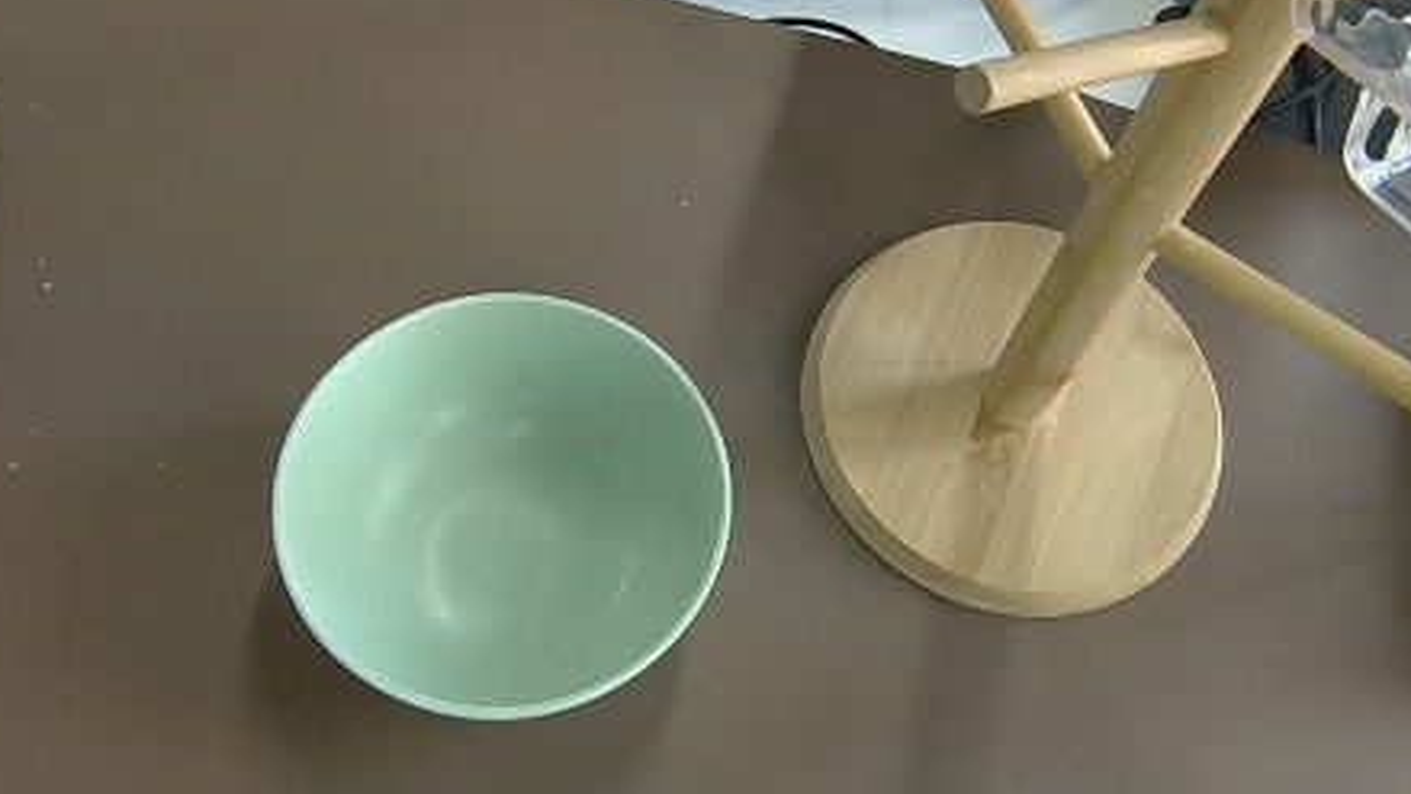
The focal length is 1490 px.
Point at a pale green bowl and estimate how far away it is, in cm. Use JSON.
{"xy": [506, 470], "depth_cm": 48.7}
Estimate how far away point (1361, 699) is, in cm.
49.8
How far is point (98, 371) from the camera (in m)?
0.507
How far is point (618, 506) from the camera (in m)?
0.479
